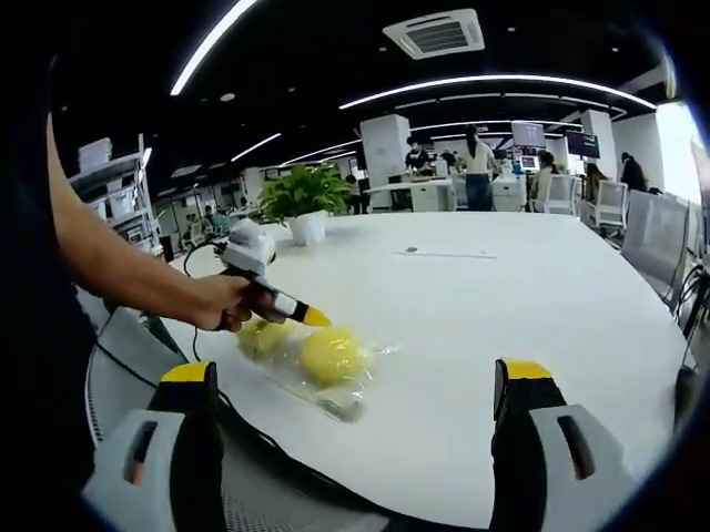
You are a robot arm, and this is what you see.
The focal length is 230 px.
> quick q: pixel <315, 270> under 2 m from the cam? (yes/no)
yes
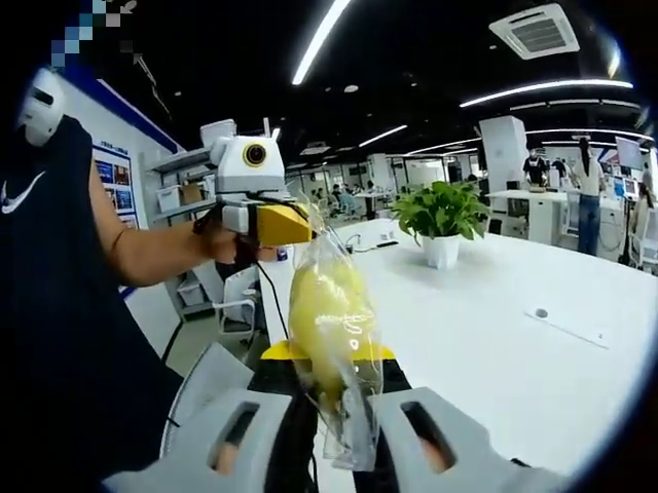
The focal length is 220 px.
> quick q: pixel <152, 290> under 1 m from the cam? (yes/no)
no
